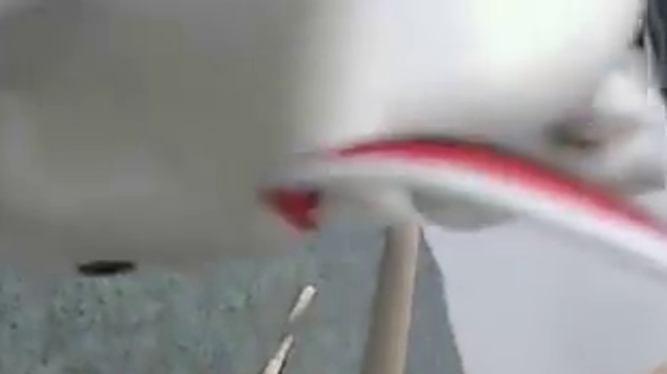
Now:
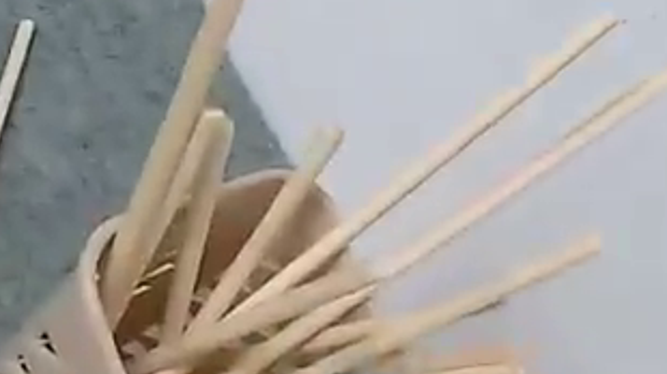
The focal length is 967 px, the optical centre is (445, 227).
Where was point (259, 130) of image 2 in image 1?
out of view
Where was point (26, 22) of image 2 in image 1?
[309, 285]
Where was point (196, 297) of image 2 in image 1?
out of view
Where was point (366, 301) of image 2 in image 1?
out of view
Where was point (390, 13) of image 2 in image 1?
[612, 344]
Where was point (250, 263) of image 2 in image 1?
out of view
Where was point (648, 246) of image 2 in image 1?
out of view
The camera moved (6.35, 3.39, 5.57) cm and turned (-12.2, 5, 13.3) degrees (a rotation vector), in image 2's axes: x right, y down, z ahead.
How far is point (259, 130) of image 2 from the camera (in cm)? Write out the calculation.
Match in image 1: out of view, so can't triangulate
Estimated depth ≈ 46.5 cm
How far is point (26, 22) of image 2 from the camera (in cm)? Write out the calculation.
Match in image 1: (309, 285)
Lens distortion: small
With the camera's turn undone = (309, 285) rotated by (12.2, -5, -13.3) degrees = (214, 120)
Parallax in x = 214 − 26 = 188 px
Pixels from centre = 214 − 445 = -231 px
Depth = (focal length × move right − pixels from centre × move ahead) ÷ parallax = (967 × 6.35 − (-231) × 5.57) ÷ 188 = (6140.45 − (-1286.67)) ÷ 188 = 7427.12 ÷ 188 = 39.5 cm
